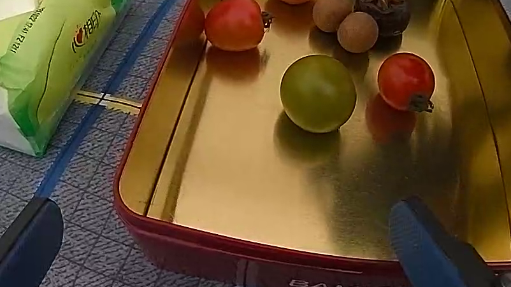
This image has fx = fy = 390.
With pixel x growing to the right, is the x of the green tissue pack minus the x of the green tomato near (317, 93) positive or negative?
negative
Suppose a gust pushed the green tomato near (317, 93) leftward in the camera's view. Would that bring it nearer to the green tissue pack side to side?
yes
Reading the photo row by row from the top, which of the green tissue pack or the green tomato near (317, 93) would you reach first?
the green tissue pack
